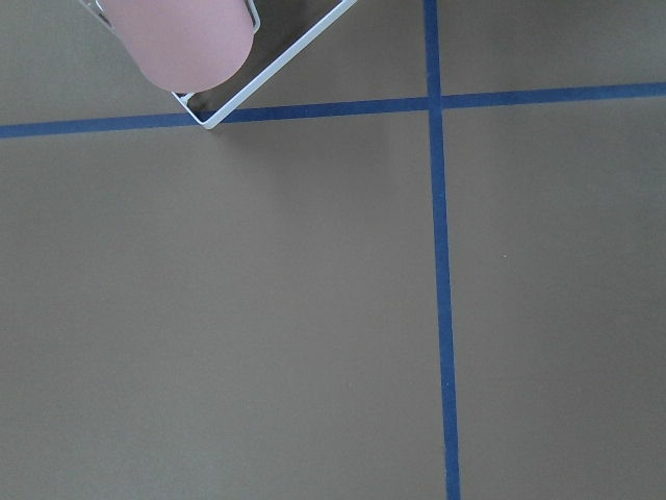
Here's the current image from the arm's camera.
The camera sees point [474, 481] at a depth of 350 millimeters.
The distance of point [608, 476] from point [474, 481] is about 95 millimeters.
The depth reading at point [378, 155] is 358 millimeters.
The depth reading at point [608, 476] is 345 millimeters.
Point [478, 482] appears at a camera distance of 350 millimeters.
